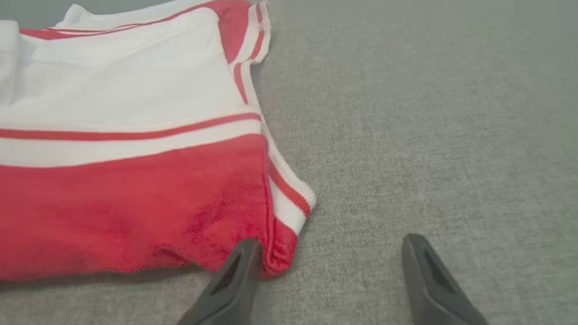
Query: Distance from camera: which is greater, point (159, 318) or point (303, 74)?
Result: point (303, 74)
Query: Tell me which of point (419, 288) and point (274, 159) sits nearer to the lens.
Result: point (419, 288)
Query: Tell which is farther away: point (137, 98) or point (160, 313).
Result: point (137, 98)
